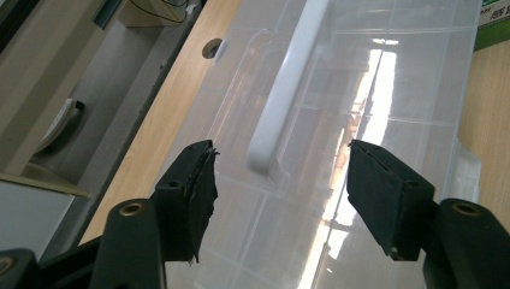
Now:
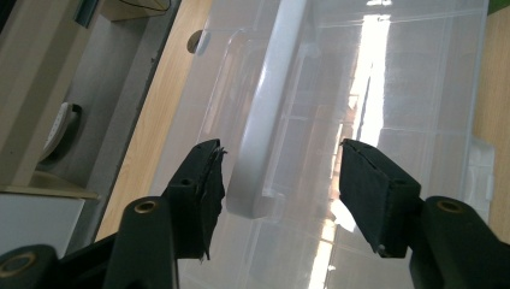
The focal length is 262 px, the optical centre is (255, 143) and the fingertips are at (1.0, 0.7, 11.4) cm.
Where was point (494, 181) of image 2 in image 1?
[480, 191]
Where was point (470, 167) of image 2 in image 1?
[458, 178]
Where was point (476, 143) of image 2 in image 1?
[465, 155]
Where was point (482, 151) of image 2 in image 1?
[470, 163]
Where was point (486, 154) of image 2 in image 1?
[474, 166]
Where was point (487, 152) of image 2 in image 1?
[475, 164]
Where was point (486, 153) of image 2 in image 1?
[474, 165]
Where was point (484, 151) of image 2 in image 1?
[472, 163]
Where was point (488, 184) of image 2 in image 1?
[474, 194]
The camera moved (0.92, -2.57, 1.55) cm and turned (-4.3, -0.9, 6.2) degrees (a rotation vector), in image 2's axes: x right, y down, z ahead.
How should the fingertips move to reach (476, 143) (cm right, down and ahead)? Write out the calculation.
Same point in image 1: (465, 155)
Lens distortion: small
Corrected for the turn = (465, 155) rotated by (4.3, 0.9, -6.2) degrees = (471, 112)
Parallax in y = 112 - 143 = -31 px
Pixels from centre = 112 - 143 = -31 px
Depth = (focal length * move down - pixels from centre * move ahead) / parallax = (262 * (-2.57) - (-31) * 1.55) / (-31) = (-673.34 - (-48.05)) / (-31) = -625.29 / (-31) = 20.2 cm
Right of the camera: about 17.3 cm
Down from the camera: about 0.0 cm
From the fingertips = (right, down, depth) - fingertips = (17.3, 0.0, 20.2) - (1.0, 0.7, 11.4) = (16.3, -0.7, 8.8) cm
Between the fingers? no
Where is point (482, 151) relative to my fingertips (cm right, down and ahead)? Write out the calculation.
Same point in image 1: (470, 163)
Lens distortion: small
Corrected for the turn = (470, 163) rotated by (4.3, 0.9, -6.2) degrees = (477, 120)
Parallax in y = 120 - 151 = -31 px
Pixels from centre = 120 - 143 = -23 px
Depth = (focal length * move down - pixels from centre * move ahead) / parallax = (262 * (-2.57) - (-23) * 1.55) / (-31) = (-673.34 - (-35.65)) / (-31) = -637.69 / (-31) = 20.6 cm
Right of the camera: about 18.1 cm
Down from the camera: about 0.6 cm
From the fingertips = (right, down, depth) - fingertips = (18.1, 0.6, 20.6) - (1.0, 0.7, 11.4) = (17.1, -0.1, 9.2) cm
Between the fingers? no
